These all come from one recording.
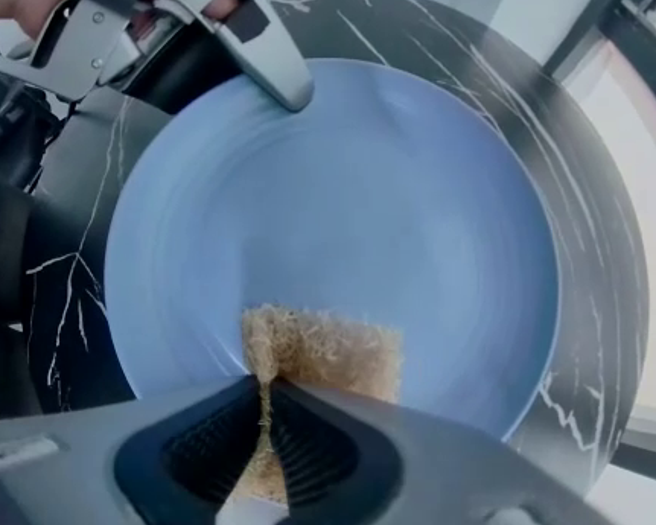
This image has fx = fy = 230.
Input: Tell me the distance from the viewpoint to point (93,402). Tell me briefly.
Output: 89mm or so.
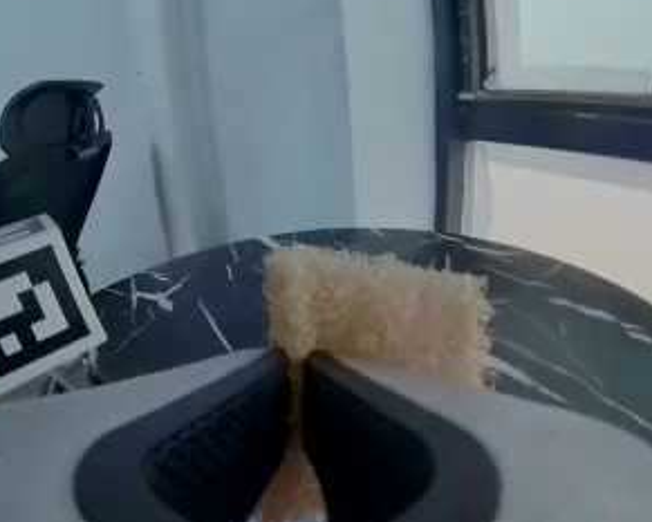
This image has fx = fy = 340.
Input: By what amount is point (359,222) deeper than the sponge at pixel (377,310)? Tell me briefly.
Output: Close to 520mm.
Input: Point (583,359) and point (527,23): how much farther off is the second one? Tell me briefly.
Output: Around 233mm deeper.
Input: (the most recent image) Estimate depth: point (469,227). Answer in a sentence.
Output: I'd say 814mm.
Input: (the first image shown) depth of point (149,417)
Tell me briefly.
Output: About 49mm.
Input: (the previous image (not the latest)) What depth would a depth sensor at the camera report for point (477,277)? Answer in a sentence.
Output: Point (477,277) sits about 137mm away.
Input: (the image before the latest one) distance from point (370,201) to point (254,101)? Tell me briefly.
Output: Approximately 99mm.
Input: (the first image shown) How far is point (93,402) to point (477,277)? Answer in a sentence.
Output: The distance is about 265mm.
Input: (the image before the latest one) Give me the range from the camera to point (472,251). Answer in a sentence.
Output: The depth is 141mm.
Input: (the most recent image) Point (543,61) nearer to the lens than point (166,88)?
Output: Yep.
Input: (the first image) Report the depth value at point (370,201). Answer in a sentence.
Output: I'd estimate 140mm.
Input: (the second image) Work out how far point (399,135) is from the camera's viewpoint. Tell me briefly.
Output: Maybe 622mm.
